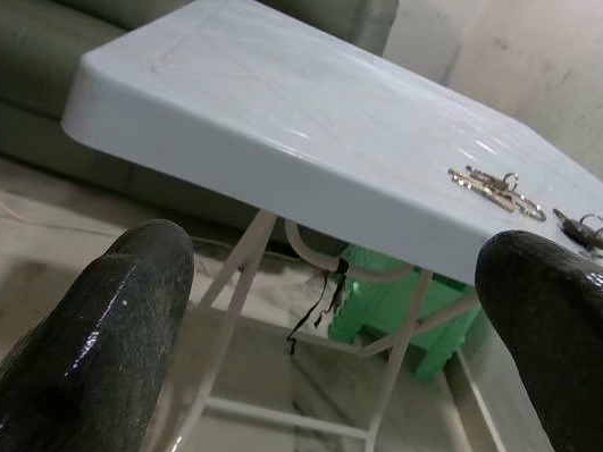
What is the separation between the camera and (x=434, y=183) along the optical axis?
0.353 metres

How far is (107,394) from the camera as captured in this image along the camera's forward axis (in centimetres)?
6.3

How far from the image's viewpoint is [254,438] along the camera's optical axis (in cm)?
95.9

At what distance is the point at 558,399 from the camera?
0.076m

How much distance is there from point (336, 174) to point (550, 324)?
208 millimetres

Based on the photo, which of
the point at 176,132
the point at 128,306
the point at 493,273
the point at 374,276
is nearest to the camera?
the point at 128,306

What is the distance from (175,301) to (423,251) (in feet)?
0.780

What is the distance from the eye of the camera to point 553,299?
0.076 m

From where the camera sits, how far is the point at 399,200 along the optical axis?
0.288 metres

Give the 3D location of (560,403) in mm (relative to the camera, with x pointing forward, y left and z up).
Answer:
(75, -42, -29)

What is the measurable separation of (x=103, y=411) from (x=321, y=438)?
3.474 ft

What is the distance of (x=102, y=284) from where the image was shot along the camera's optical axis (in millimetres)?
70

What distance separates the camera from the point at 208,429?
93.3 cm

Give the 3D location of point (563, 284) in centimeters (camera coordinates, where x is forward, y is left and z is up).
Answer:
(7.4, -4.2, -0.9)

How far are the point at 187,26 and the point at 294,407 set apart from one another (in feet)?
2.797

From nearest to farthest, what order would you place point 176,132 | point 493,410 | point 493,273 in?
point 493,273, point 176,132, point 493,410

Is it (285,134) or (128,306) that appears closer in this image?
(128,306)

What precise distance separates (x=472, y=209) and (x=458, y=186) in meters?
0.044

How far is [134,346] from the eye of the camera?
0.229 feet

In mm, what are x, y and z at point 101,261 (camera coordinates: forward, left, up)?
(77, 33, -6)

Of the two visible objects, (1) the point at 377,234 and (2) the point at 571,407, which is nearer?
(2) the point at 571,407

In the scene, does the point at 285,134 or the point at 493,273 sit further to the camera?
the point at 285,134
